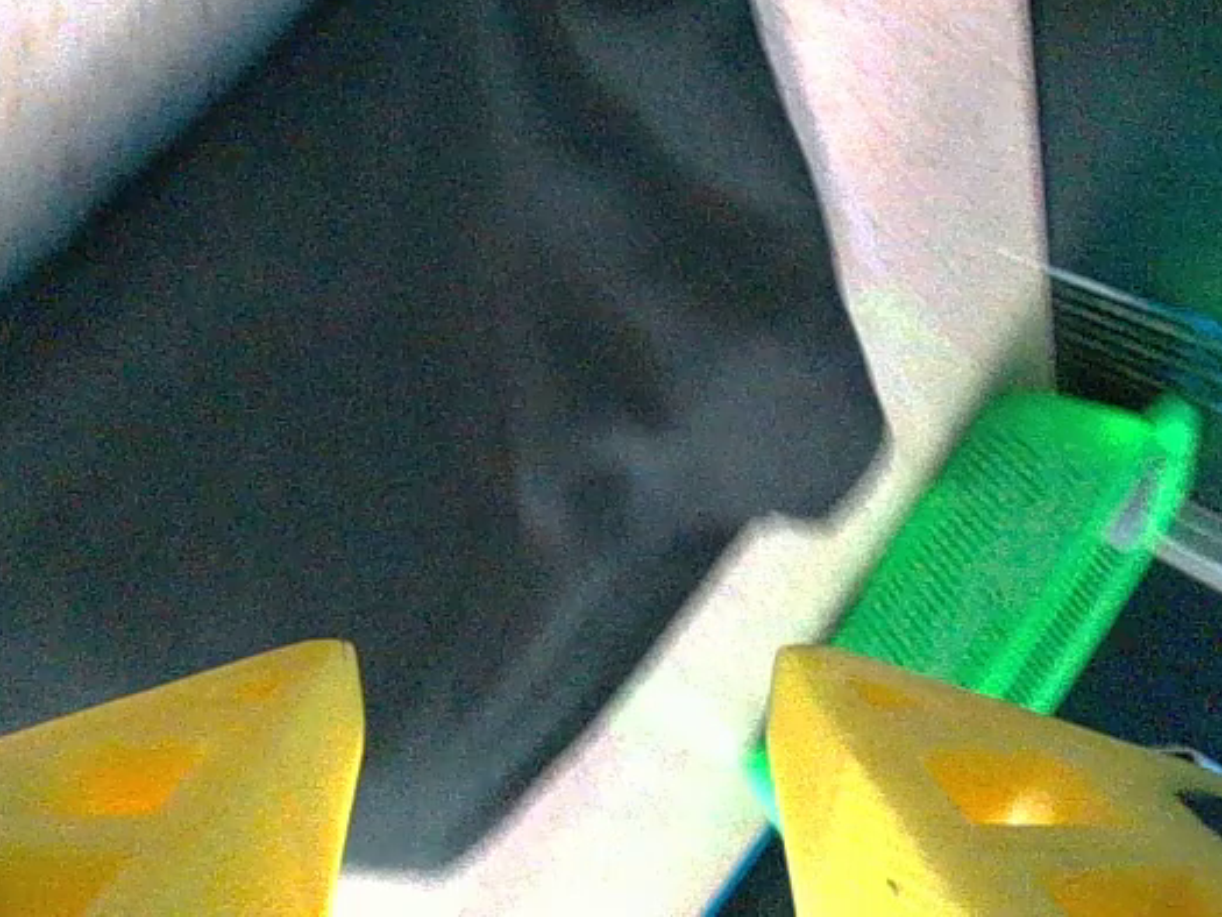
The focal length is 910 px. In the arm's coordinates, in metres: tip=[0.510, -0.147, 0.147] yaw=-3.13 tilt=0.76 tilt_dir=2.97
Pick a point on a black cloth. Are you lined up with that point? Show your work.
Black cloth: at (161, 492)
Spot straight below the gripper: (131, 282)
Gap right in the picture: about -0.008 m (measured in the arm's xy plane; from this camera angle, the point appears right of the landing spot)
Gap up in the picture: about -0.040 m
Picture right, in the arm's axes = (cos(yaw), sin(yaw)) = (cos(-3.13), sin(-3.13)) = (-1.000, -0.012)
Picture up, in the arm's axes = (-sin(yaw), cos(yaw)) = (0.012, -1.000)
Move = gap right * picture right + gap up * picture up = -0.008 * (-1.000, -0.012) + (-0.040) * (0.012, -1.000) = (0.008, 0.040) m
New position = tip + move = (0.510, -0.147) + (0.008, 0.040) = (0.518, -0.107) m
Length of the move = sqrt(0.008^2 + 0.040^2) = 0.041 m
Lined up (within 0.02 m)? 0.041 >= 0.02, so no
